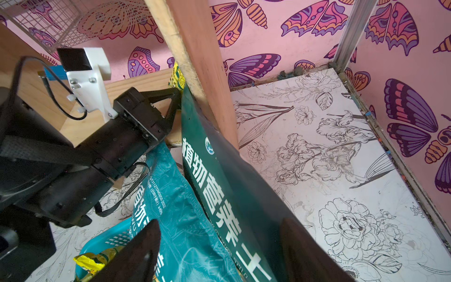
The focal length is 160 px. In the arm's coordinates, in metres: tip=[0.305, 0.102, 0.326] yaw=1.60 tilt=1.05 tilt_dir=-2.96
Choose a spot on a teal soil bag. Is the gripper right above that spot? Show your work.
Teal soil bag: pixel (195, 257)
Going straight down, the gripper lands at: (257, 241)
Offset right in the picture ≈ -0.048 m
Offset up in the picture ≈ -0.018 m
Picture right, in the arm's axes = (cos(yaw), sin(yaw)) = (cos(1.60), sin(1.60)) = (-0.029, 1.000)
Picture up, in the arm's axes = (-sin(yaw), cos(yaw)) = (-1.000, -0.029)
Move = offset right × picture right + offset up × picture up = -0.048 × (-0.029, 1.000) + (-0.018) × (-1.000, -0.029) = (0.019, -0.047) m
Target = tip + move = (0.305, 0.102) + (0.019, -0.047) = (0.324, 0.055) m
Distance to move = √(0.019² + (-0.047)²) = 0.051 m
Lined up (within 0.02 m)? 0.051 ≥ 0.02, so no
